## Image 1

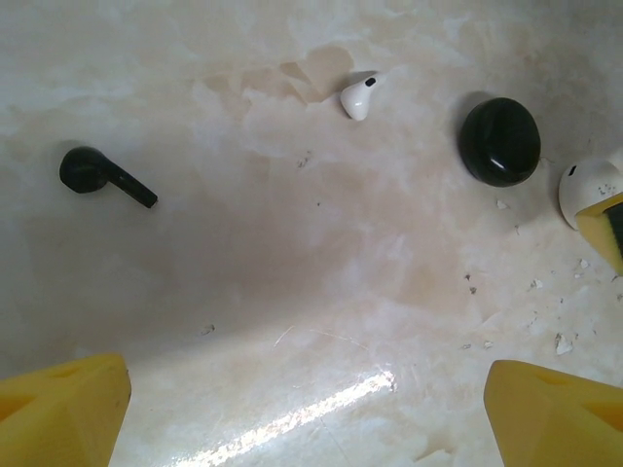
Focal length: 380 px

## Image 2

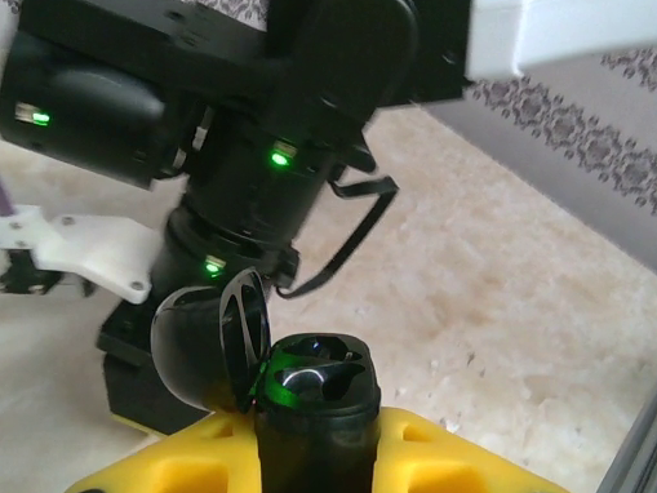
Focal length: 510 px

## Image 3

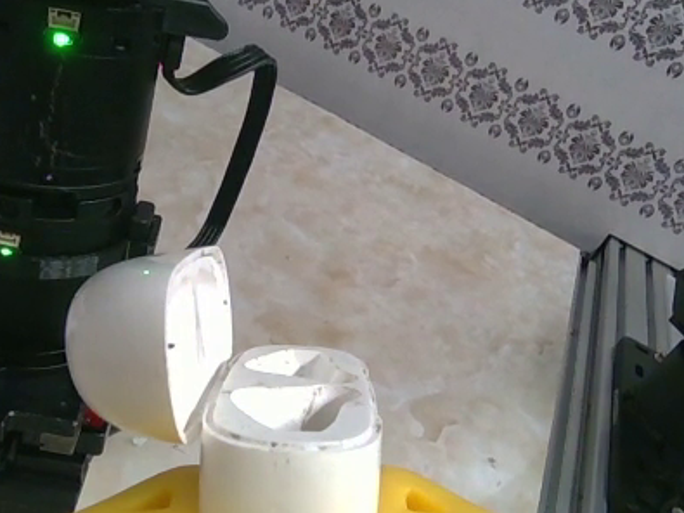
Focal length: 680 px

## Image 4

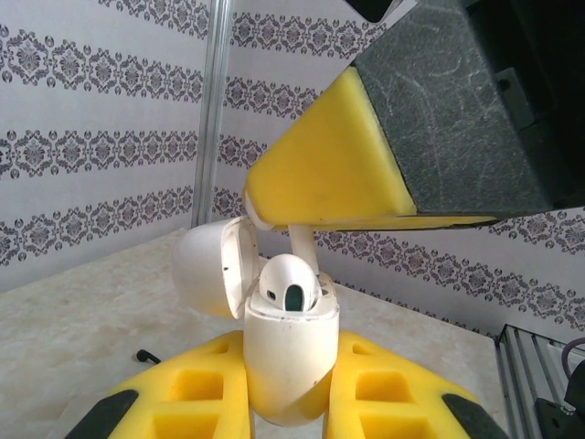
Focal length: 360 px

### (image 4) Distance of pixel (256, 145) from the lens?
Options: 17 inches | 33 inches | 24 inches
33 inches

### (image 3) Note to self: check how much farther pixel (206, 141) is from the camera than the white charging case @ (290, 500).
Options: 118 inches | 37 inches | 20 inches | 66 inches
20 inches

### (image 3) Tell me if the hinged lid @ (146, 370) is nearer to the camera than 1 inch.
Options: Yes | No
No

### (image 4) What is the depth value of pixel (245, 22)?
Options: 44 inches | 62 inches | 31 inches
31 inches

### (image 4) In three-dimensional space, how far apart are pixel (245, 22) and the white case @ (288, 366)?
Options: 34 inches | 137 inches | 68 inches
34 inches

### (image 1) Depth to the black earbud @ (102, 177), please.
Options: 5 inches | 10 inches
5 inches

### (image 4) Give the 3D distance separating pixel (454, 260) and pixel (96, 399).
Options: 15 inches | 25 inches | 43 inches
25 inches

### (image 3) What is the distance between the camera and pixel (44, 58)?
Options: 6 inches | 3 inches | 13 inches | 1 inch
6 inches

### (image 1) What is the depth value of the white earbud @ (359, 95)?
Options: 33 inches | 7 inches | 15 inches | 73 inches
7 inches

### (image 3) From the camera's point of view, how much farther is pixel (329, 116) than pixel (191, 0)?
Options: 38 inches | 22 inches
22 inches

